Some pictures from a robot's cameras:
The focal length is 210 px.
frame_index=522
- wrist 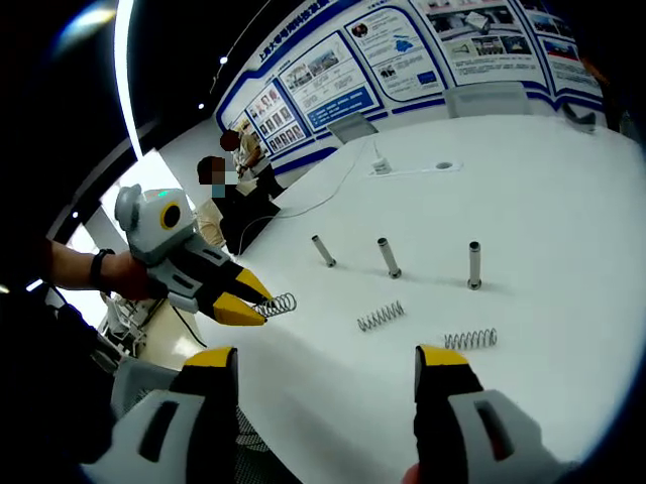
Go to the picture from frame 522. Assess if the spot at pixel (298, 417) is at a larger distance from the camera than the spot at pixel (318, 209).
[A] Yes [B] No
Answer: B
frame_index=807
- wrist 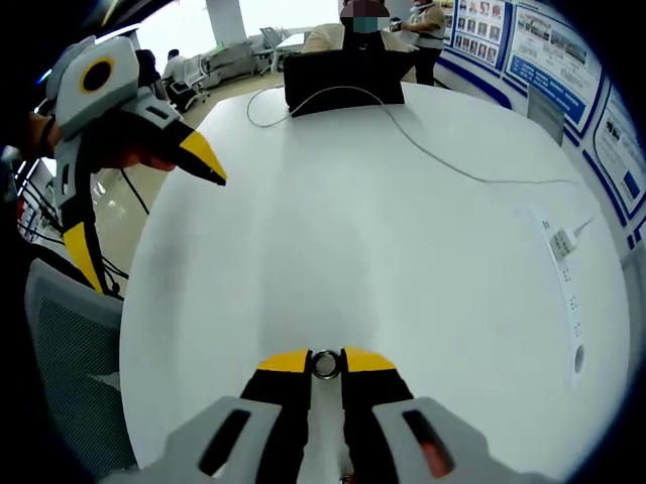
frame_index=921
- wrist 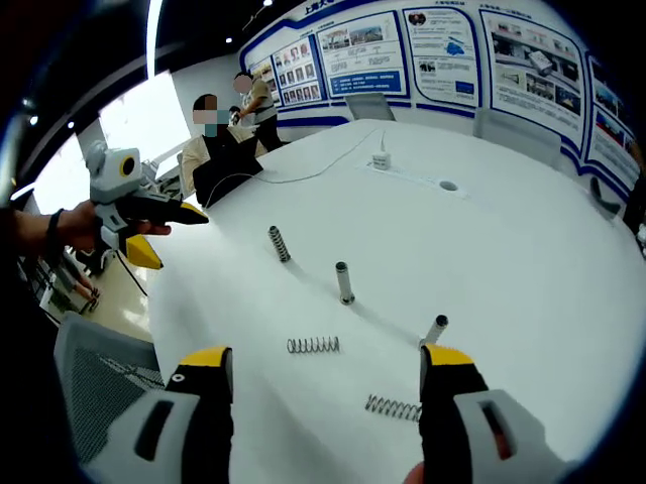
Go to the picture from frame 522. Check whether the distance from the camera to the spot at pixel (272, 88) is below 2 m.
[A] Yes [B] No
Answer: B
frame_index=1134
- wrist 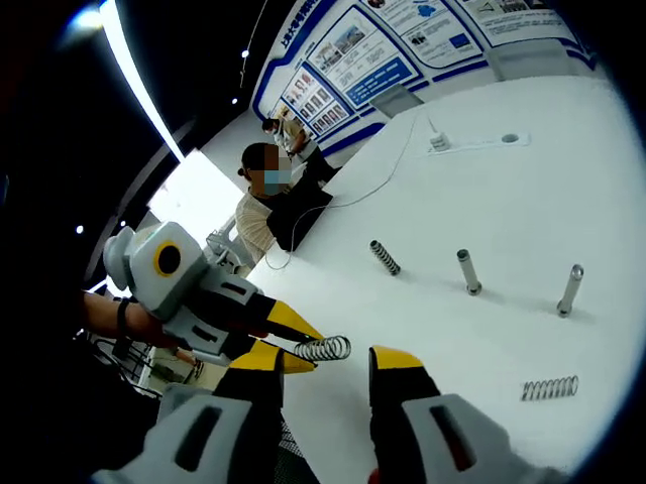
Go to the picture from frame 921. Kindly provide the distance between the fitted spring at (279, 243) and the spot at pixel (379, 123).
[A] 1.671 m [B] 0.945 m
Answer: B
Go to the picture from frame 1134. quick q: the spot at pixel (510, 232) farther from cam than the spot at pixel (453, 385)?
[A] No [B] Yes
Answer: B
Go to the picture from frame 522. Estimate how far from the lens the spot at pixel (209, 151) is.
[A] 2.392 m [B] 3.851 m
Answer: B
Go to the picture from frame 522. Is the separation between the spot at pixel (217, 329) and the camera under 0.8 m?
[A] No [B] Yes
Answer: B
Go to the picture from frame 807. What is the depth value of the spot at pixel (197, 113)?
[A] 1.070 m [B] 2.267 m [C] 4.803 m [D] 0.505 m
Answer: B
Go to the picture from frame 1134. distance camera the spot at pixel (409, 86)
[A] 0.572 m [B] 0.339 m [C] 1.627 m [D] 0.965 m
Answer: C
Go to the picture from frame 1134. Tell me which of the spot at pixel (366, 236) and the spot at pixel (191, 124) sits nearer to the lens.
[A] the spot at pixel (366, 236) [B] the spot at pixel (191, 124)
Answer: A
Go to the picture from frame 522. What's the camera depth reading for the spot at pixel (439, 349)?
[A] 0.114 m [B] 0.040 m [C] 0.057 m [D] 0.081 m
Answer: D
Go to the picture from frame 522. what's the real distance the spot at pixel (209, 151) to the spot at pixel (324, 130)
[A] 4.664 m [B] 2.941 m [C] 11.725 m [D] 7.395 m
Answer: B
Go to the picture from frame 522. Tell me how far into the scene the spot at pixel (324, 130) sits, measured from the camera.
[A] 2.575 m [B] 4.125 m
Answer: A
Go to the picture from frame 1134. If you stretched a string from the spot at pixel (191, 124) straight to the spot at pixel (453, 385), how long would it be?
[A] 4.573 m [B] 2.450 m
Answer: A
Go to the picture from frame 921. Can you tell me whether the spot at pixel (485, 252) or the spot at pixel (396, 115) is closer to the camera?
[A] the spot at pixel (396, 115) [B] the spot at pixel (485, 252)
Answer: B
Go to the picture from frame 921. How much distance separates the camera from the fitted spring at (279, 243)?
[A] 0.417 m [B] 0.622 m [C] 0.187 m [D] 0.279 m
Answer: D
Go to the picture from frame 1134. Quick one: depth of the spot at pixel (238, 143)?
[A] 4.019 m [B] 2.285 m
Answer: A
